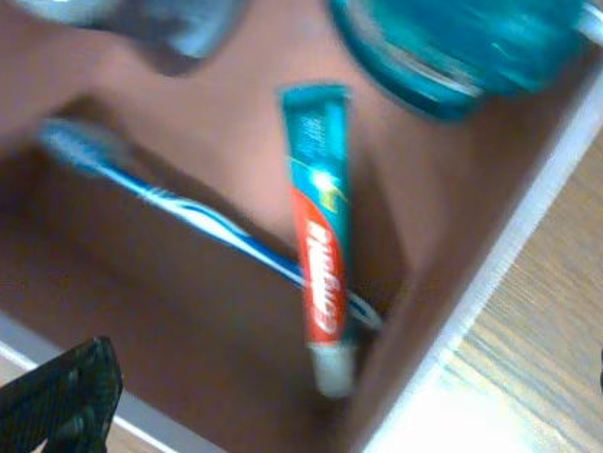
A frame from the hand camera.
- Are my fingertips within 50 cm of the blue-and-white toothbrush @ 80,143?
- Yep.
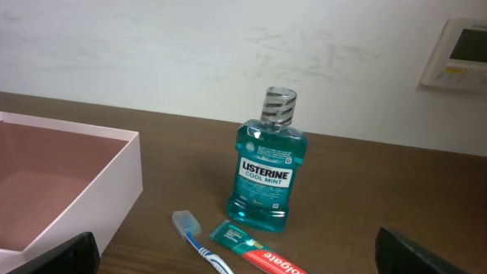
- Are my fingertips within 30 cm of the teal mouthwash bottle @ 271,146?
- Yep.
